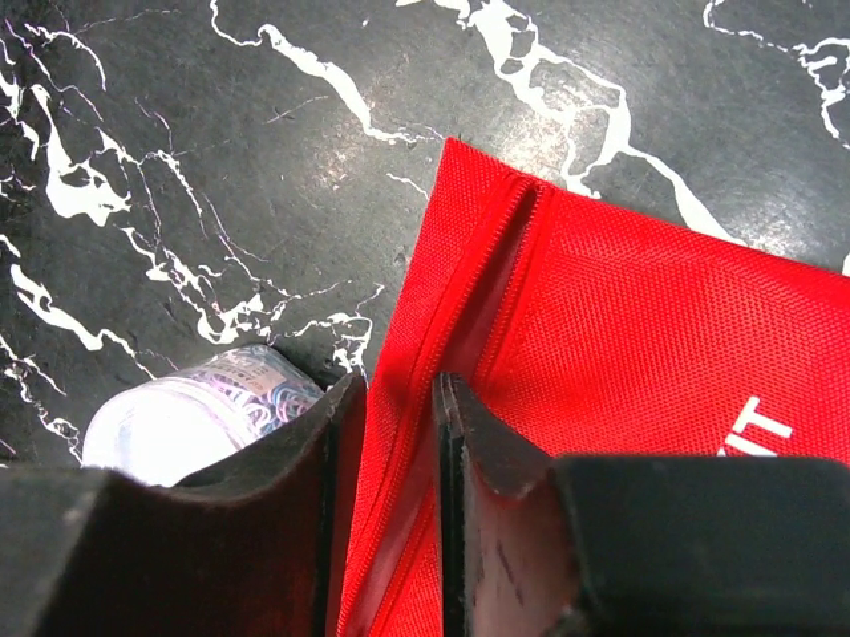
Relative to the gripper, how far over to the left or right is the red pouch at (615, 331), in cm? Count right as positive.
6.0

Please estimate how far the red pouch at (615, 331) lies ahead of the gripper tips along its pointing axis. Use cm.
0.6

